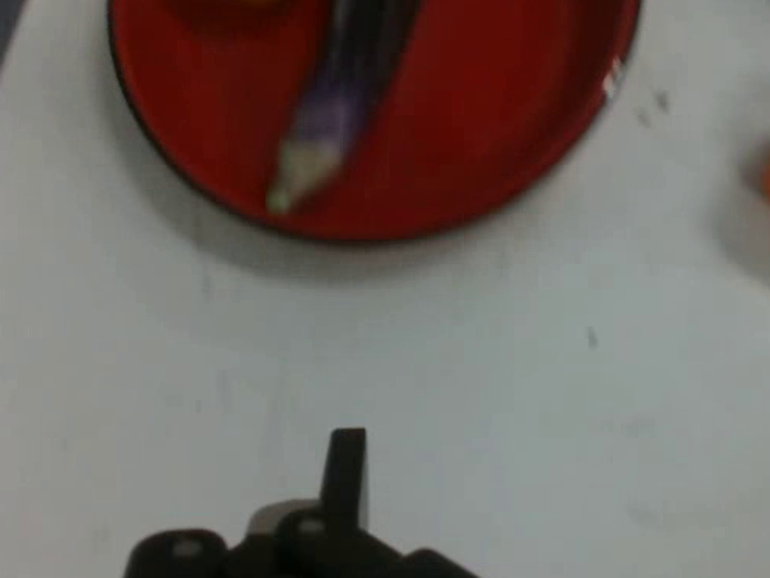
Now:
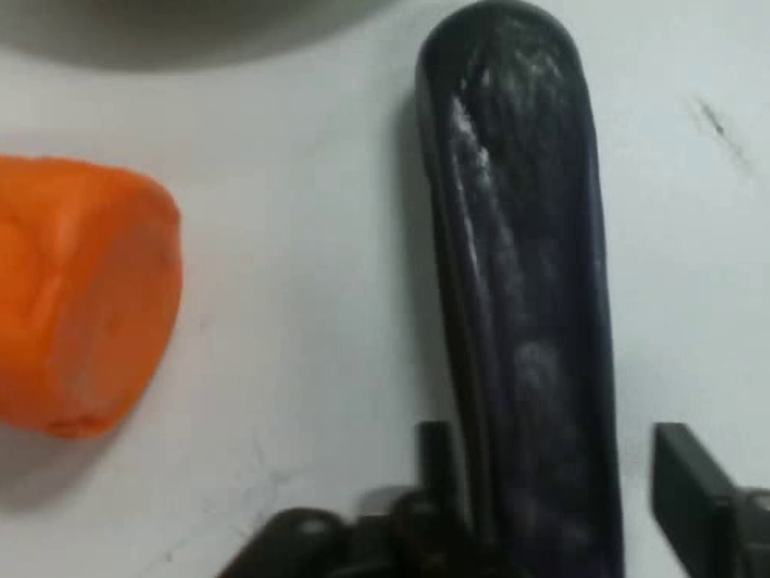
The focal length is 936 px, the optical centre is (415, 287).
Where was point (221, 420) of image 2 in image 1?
out of view
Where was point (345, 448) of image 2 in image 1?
out of view
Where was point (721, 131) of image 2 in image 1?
out of view
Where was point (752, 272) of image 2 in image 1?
out of view
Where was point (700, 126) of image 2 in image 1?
out of view
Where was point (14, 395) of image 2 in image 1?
out of view
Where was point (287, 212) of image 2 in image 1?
out of view
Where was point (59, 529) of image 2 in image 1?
out of view
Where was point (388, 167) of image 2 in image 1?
out of view
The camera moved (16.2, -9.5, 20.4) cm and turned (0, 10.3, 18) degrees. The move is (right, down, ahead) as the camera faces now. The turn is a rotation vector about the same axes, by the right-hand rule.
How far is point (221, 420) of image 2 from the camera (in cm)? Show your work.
Match in image 1: out of view, so can't triangulate
Depth ≈ 23.4 cm
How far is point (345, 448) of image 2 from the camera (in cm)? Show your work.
Match in image 1: out of view, so can't triangulate
Depth ≈ 23.3 cm
